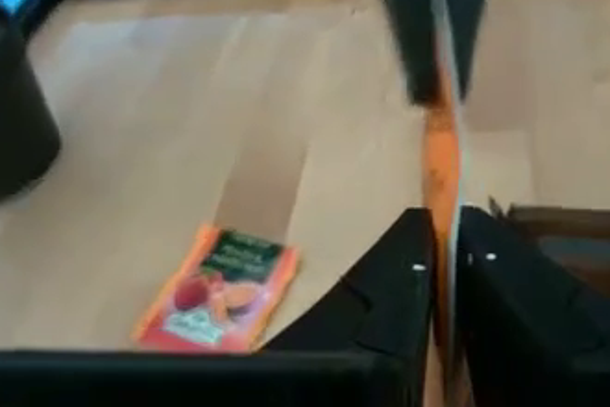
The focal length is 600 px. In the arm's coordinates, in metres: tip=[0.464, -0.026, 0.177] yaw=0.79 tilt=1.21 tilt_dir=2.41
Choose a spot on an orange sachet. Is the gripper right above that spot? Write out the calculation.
Orange sachet: at (215, 293)
Going straight down, the gripper lands at: (445, 237)
Offset right in the picture ~ -0.127 m
Offset up in the picture ~ 0.114 m (as if seen from straight overhead; perspective puts the point's pixel below the landing spot)
Picture right, in the arm's axes = (cos(yaw), sin(yaw)) = (cos(0.79), sin(0.79)) = (0.704, 0.710)
Picture up, in the arm's axes = (-sin(yaw), cos(yaw)) = (-0.710, 0.704)
Move = offset right * picture right + offset up * picture up = -0.127 * (0.704, 0.710) + 0.114 * (-0.710, 0.704) = (-0.170, -0.010) m
New position = tip + move = (0.464, -0.026) + (-0.170, -0.010) = (0.294, -0.036) m
Distance to move = sqrt((-0.170)**2 + (-0.010)**2) = 0.170 m
Lined up (within 0.02 m)? 0.170 >= 0.02, so no
